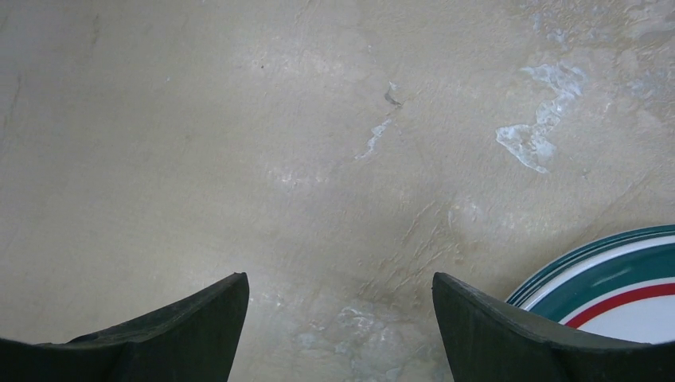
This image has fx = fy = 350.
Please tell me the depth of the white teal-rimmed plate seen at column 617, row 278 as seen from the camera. ~15.0 centimetres
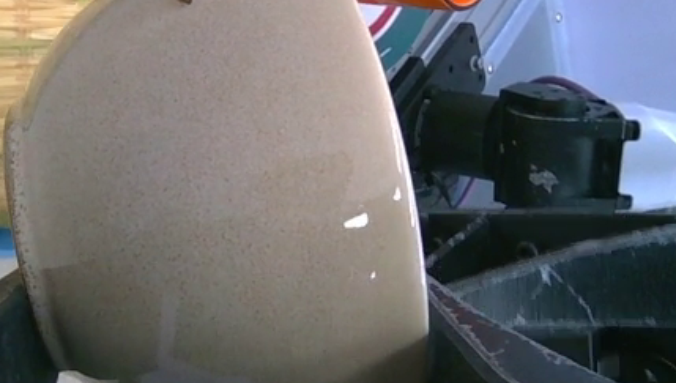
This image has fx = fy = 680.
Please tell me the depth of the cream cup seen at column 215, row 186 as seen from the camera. ~9.7 centimetres
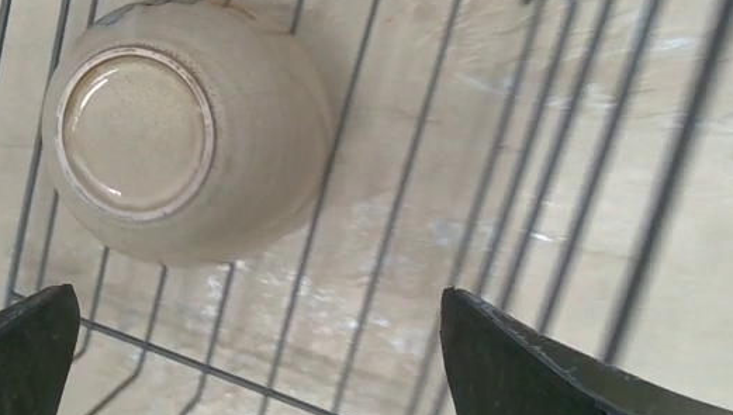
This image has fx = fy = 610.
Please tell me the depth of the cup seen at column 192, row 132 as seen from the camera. ~19.6 centimetres
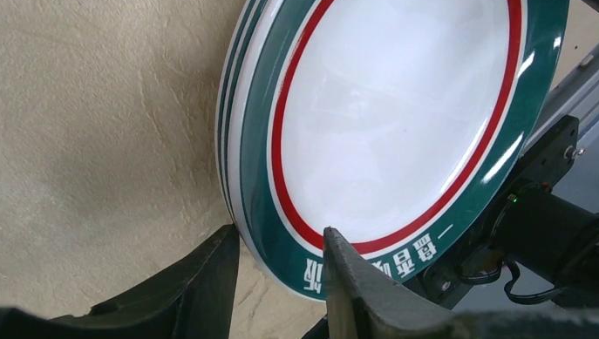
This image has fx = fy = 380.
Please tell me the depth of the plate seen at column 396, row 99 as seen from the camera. ~18.6 centimetres
